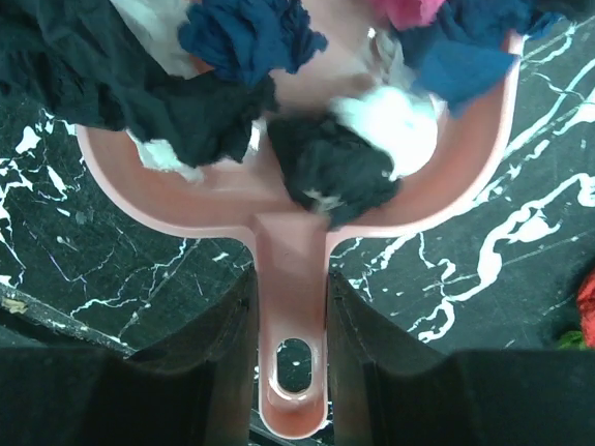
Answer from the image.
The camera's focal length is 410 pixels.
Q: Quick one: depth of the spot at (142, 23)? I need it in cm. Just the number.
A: 11.2
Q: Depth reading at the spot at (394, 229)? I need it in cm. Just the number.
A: 13.1
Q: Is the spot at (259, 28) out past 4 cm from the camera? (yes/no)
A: Yes
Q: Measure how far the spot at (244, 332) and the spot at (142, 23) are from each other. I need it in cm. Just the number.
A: 8.9
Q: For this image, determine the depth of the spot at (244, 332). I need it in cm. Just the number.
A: 9.1
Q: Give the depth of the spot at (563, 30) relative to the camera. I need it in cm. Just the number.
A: 15.2
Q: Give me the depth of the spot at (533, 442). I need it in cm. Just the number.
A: 3.1
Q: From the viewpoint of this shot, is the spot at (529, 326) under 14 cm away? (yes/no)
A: No
